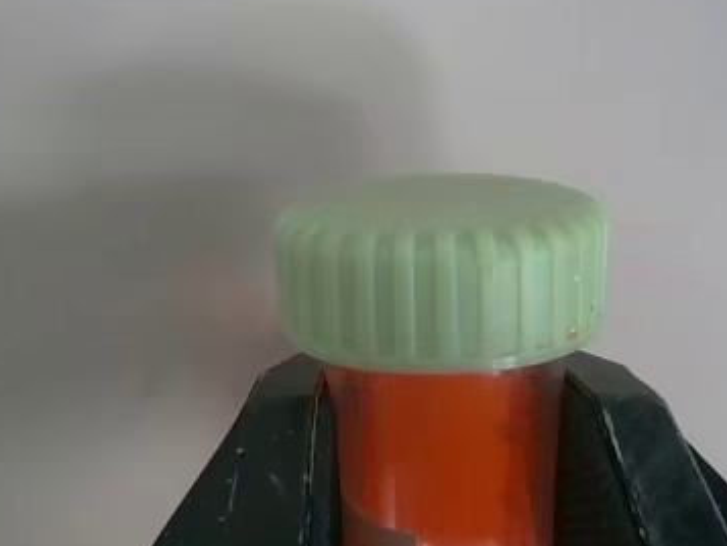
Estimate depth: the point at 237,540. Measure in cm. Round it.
Approx. 6 cm
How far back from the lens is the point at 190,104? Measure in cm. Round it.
Approx. 11 cm
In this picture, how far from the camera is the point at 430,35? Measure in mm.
Approx. 111 mm
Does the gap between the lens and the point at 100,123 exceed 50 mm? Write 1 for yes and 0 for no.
1
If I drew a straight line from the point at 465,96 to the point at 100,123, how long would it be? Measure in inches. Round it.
Approx. 2 in
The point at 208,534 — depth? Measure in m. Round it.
Approx. 0.06 m
